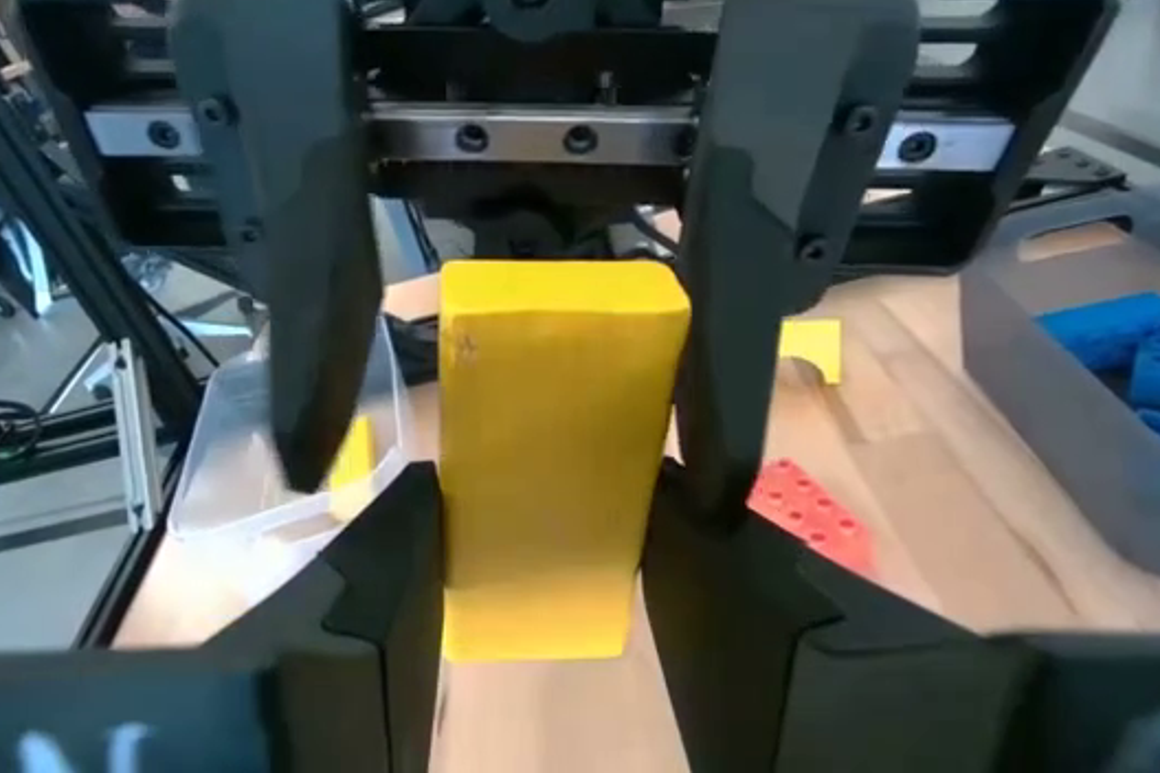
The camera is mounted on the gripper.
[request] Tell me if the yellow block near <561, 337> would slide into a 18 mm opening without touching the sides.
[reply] no
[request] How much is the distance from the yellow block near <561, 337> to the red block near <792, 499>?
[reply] The distance is about 327 mm.
